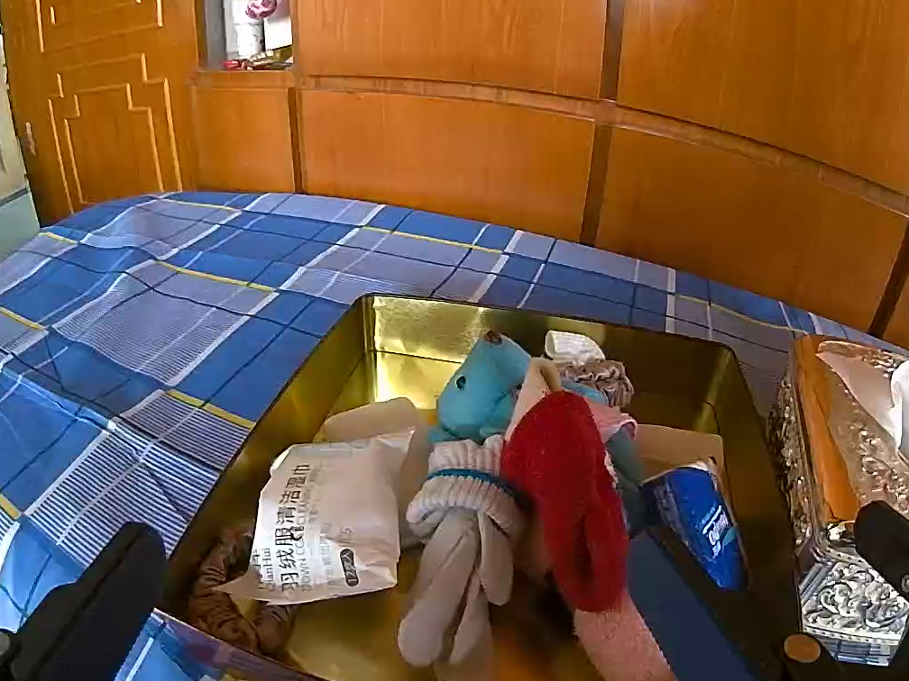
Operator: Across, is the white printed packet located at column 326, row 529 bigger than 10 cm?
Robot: no
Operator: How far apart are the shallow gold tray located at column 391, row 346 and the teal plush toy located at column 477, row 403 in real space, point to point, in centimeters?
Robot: 13.6
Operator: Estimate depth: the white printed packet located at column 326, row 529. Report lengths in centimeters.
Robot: 22.7
